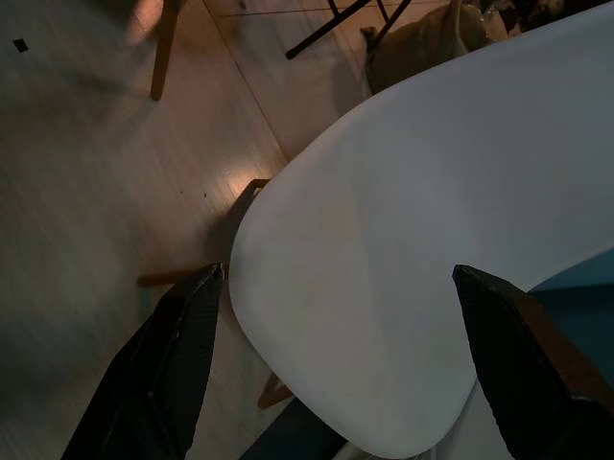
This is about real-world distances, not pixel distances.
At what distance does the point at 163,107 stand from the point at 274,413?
2.429ft

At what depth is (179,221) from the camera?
0.841m

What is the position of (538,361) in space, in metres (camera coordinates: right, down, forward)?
(0.044, 0.027, 0.073)

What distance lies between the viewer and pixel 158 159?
0.844 m

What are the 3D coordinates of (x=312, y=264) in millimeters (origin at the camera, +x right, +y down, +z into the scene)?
(8, 51, 474)

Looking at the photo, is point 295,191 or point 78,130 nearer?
point 295,191

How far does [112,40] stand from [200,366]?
3.144 feet

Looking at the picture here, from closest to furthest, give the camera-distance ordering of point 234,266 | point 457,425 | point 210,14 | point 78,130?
1. point 234,266
2. point 457,425
3. point 78,130
4. point 210,14

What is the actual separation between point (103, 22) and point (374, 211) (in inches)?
29.17

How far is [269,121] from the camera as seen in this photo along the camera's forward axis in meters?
1.059

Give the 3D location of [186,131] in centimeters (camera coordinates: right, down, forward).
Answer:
(-27.5, -21.0, 89.6)

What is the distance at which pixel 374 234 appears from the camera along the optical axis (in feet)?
1.803

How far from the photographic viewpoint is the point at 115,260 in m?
0.757

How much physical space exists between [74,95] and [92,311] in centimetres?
43.7

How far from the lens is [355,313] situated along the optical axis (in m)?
0.503

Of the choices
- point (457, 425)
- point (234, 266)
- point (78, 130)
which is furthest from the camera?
point (78, 130)

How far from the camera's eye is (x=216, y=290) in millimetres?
110

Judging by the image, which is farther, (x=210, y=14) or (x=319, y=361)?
(x=210, y=14)

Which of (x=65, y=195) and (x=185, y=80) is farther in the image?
(x=185, y=80)

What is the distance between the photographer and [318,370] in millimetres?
455

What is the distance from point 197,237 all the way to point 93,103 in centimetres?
34.7

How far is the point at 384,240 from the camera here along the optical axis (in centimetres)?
55.8

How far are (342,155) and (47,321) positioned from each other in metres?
0.587
